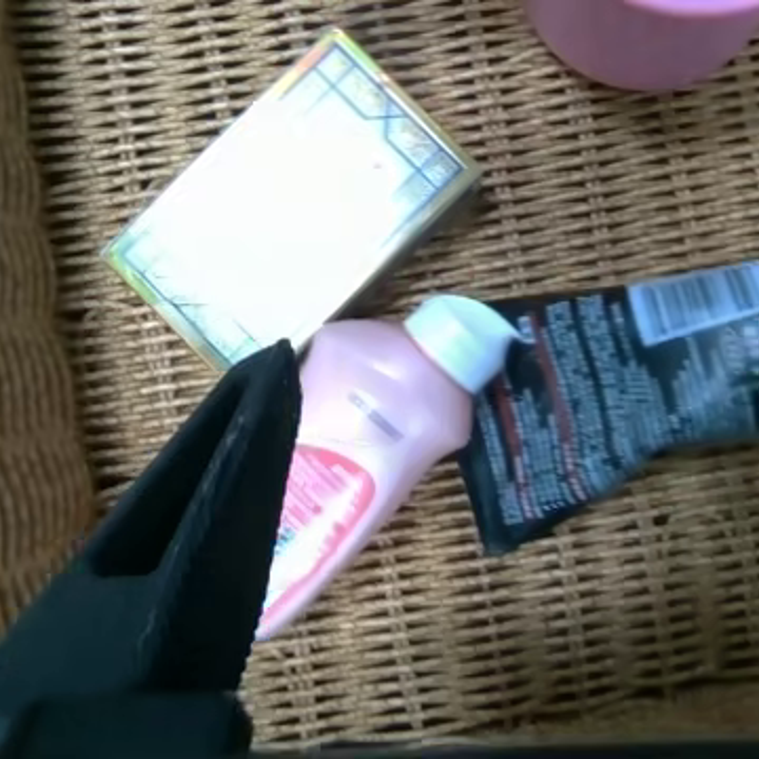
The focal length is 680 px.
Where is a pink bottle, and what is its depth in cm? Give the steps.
Position in the image: (393, 378)
Endpoints: (272, 635), (433, 298)
Span in pixels = sqrt((433 - 272)^2 + (635 - 298)^2) = 373 px
Physical span ≈ 10.4 cm
Depth = focal length * physical span / span in pixels = 680 * 10.4 / 373 = 19.0 cm
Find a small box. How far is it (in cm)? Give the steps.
Position in the image: (327, 180)
Endpoints: (175, 328), (411, 102)
Span in pixels = sqrt((411 - 175)^2 + (328 - 102)^2) = 327 px
Physical span ≈ 9.5 cm
Depth = focal length * physical span / span in pixels = 680 * 9.5 / 327 = 19.8 cm
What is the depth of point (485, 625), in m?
0.216
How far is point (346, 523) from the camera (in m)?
0.187
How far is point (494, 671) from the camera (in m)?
0.216
